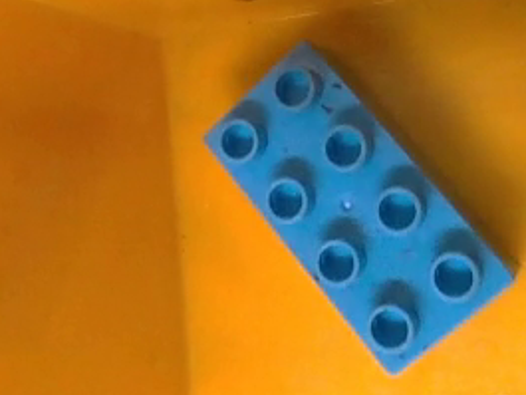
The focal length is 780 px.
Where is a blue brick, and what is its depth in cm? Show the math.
Pixel: (392, 253)
Endpoints: (250, 93), (455, 328)
Apparent span = sqrt((455 - 250)^2 + (328 - 93)^2) = 312 px
Physical span ≈ 6.3 cm
Distance from the camera = focal length * physical span / apparent span = 780 * 6.3 / 312 = 15.8 cm
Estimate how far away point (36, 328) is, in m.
0.14
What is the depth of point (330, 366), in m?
0.18
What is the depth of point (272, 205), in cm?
16.3
